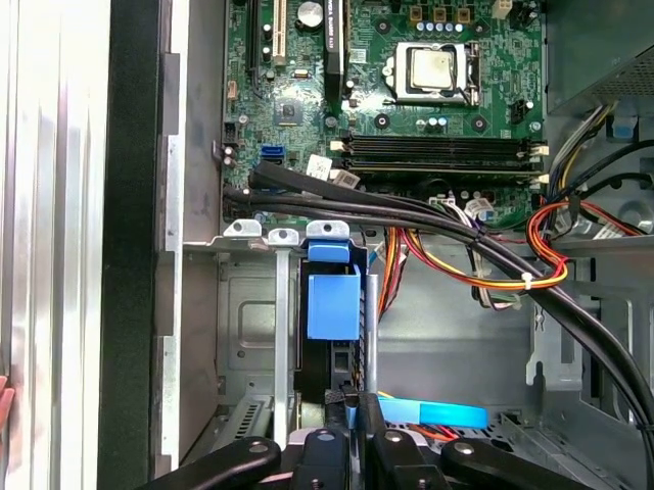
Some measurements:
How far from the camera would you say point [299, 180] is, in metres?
0.239 metres

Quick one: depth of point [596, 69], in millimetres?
265 millimetres

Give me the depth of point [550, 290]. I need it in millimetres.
224 millimetres

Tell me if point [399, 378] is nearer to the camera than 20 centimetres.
Nope

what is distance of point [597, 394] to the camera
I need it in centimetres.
31.0 centimetres

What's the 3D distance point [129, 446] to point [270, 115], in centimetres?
24.0 centimetres

